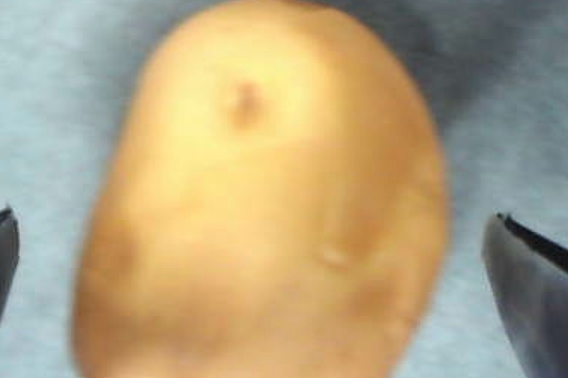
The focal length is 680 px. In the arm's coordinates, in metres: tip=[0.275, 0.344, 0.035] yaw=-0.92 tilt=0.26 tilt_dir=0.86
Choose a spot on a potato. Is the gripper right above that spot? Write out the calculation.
Potato: at (259, 220)
Where the gripper would land: (263, 228)
Gap right in the picture ≈ 0.001 m
Gap up in the picture ≈ 0.012 m
Picture right, in the arm's axes = (cos(yaw), sin(yaw)) = (cos(-0.92), sin(-0.92)) = (0.606, -0.796)
Picture up, in the arm's axes = (-sin(yaw), cos(yaw)) = (0.796, 0.606)
Move = gap right × picture right + gap up × picture up = 0.001 × (0.606, -0.796) + 0.012 × (0.796, 0.606) = (0.010, 0.006) m
Target = tip + move = (0.275, 0.344) + (0.010, 0.006) = (0.285, 0.350) m
Length of the move = √(0.010² + 0.006²) = 0.012 m
Lined up (within 0.02 m)? 0.012 < 0.02, so yes
